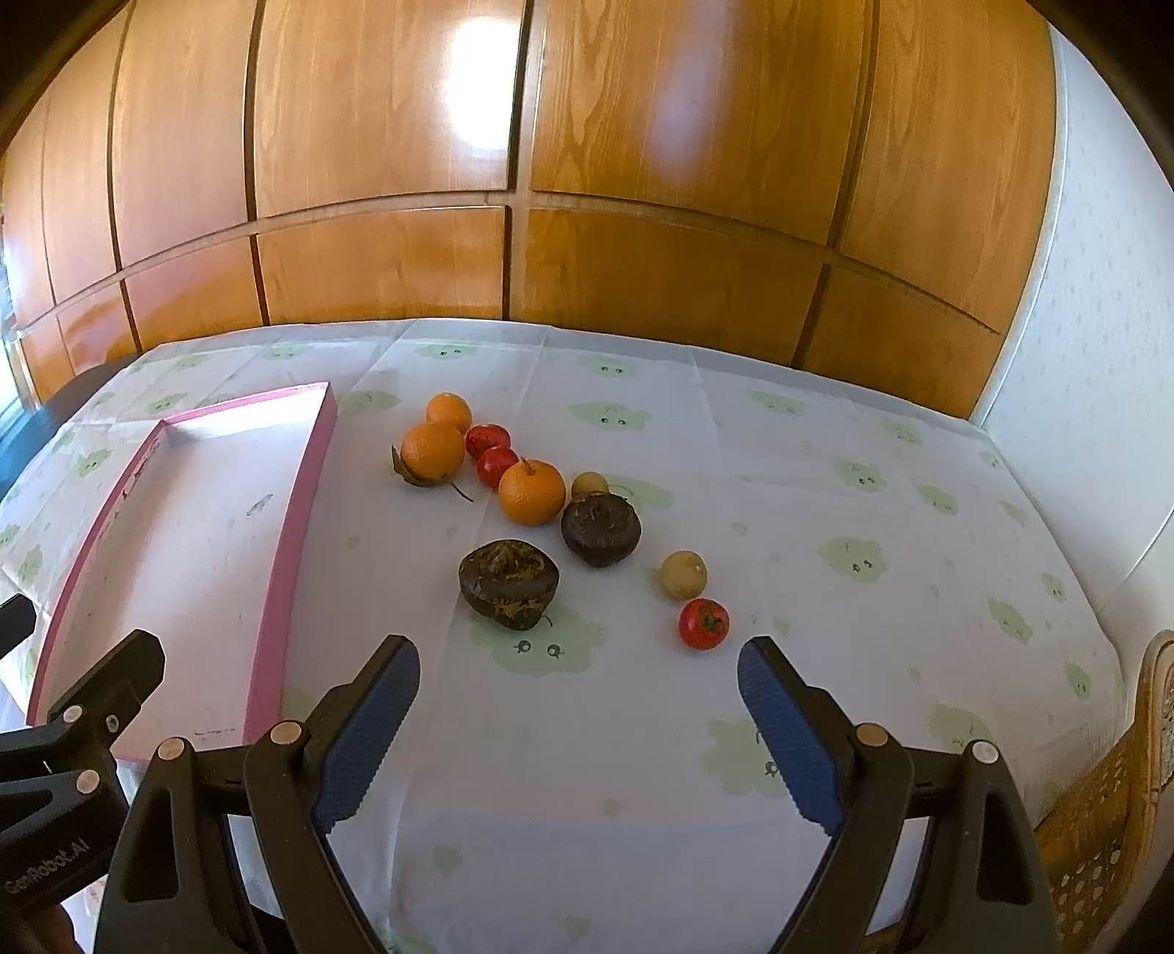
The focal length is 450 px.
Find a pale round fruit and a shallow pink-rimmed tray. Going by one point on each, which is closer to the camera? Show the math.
Pale round fruit: at (682, 574), depth ≈ 23.6 cm
Shallow pink-rimmed tray: at (242, 472), depth ≈ 27.4 cm
Comparison: 23.6 < 27.4
Answer: pale round fruit
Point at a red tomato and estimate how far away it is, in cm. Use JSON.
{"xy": [486, 435], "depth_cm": 30.2}
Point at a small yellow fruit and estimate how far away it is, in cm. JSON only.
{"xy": [588, 481], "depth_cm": 28.3}
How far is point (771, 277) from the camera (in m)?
0.47
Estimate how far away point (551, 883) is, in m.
0.13
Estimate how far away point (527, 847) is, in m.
0.14
